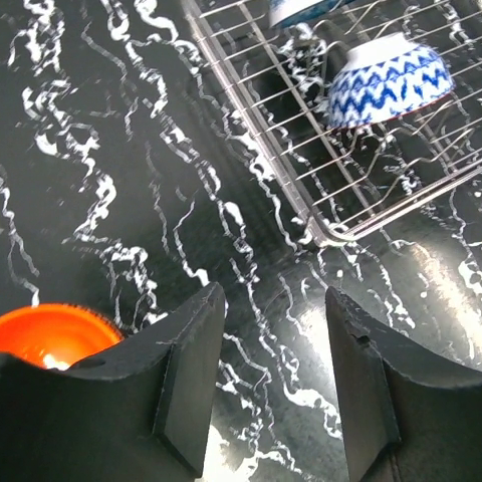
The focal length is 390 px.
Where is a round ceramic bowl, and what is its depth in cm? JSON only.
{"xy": [393, 75], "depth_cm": 31.5}
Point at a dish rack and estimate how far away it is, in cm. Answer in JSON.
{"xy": [347, 181], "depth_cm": 41.8}
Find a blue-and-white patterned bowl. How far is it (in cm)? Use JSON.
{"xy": [281, 17], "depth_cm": 35.6}
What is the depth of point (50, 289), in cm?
35.0
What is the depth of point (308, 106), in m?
0.433
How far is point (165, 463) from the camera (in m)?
0.079
